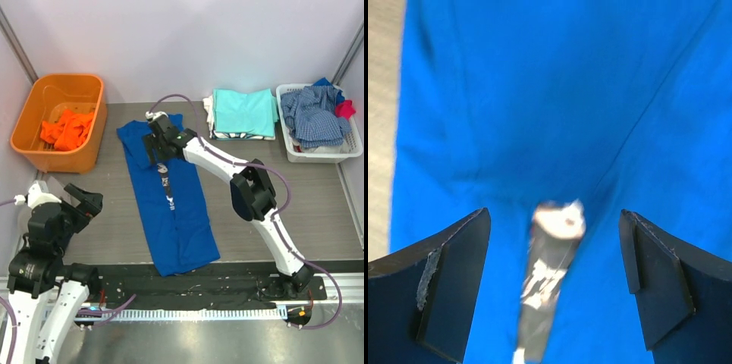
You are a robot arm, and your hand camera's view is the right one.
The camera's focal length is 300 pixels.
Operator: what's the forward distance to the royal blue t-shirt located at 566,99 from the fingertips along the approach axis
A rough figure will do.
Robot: 0.08 meters
